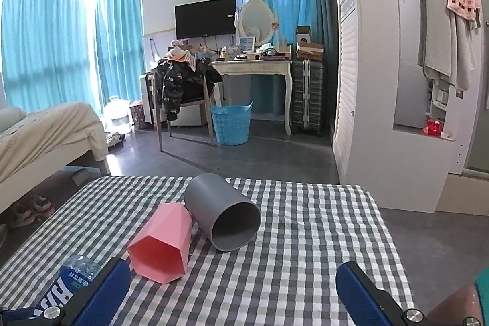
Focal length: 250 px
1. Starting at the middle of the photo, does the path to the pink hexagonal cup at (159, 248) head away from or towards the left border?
towards
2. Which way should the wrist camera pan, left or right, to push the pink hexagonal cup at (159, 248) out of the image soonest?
right
